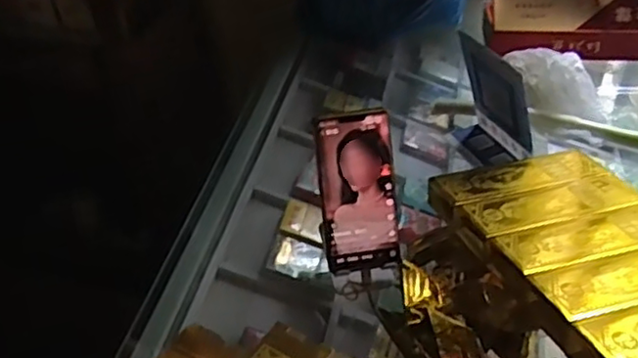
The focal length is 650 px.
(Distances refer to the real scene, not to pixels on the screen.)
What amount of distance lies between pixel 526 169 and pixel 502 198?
0.071 m

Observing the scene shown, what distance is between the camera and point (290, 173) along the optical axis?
2.909 feet

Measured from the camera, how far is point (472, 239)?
0.667 metres

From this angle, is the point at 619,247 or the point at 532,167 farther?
the point at 532,167

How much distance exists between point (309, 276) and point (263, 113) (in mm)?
277

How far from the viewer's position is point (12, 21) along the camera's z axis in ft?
3.539

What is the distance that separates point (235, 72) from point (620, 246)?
2.792 ft

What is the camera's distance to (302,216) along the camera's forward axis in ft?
2.661

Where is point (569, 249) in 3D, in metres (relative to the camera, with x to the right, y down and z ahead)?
(0.232, 0.066, 0.602)

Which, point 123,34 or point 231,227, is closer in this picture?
point 231,227

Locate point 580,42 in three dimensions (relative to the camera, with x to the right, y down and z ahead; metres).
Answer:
(0.389, -0.203, 0.970)

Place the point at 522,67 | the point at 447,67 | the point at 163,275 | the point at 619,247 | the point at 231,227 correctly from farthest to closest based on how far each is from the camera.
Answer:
the point at 447,67
the point at 522,67
the point at 231,227
the point at 163,275
the point at 619,247

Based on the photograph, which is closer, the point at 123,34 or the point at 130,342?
the point at 130,342

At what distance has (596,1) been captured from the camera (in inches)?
37.85

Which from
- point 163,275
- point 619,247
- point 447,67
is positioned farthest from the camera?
point 447,67

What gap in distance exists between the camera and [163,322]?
0.676m

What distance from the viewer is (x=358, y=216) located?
0.642 meters

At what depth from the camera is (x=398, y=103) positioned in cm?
104.6

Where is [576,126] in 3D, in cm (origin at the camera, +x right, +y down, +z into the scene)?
(32.8, -6.7, 83.0)

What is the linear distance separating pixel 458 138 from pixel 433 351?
1.220 feet

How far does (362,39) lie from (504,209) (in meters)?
0.459

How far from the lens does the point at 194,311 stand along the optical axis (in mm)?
701

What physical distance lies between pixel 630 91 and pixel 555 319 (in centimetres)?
74.7
